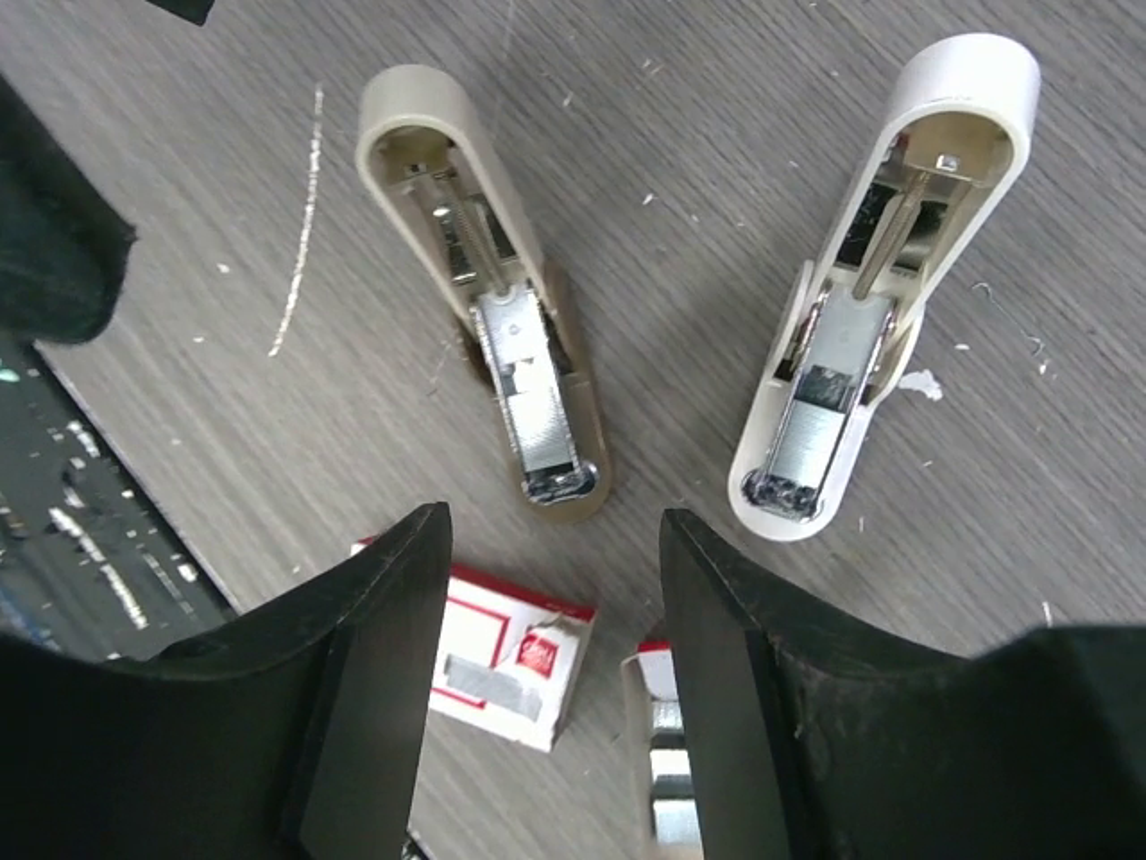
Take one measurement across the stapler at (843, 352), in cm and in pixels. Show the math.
Actual span ~ 11.0 cm
Endpoints: (753, 531), (1004, 37)
Apparent span = sqrt((1004 - 753)**2 + (531 - 37)**2) = 554 px
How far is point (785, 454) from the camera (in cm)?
16.2
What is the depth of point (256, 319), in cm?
21.0
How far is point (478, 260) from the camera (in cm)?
16.0
